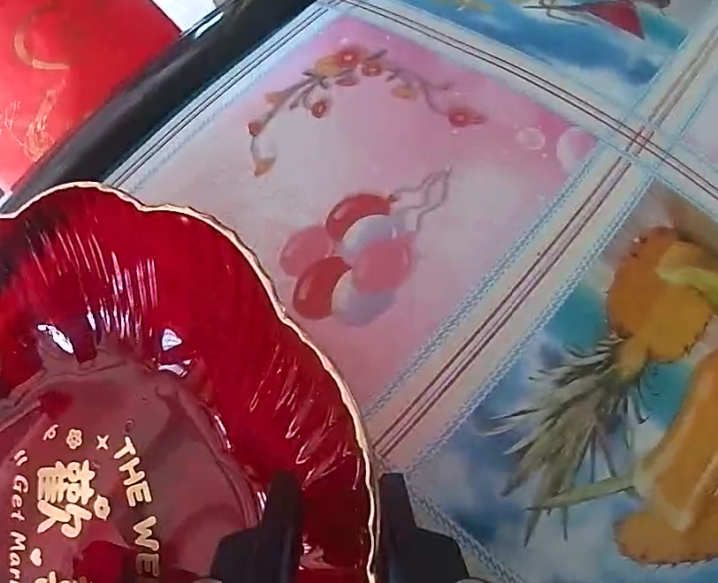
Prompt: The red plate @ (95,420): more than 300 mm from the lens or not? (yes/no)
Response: No.

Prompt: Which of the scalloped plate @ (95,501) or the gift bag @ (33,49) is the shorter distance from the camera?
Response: The scalloped plate.

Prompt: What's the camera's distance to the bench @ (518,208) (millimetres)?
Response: About 166 mm.

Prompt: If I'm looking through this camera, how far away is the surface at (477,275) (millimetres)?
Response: About 158 mm.

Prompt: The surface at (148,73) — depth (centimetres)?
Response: About 22.6 cm.

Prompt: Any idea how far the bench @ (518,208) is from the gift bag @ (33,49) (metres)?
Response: About 0.415 m.

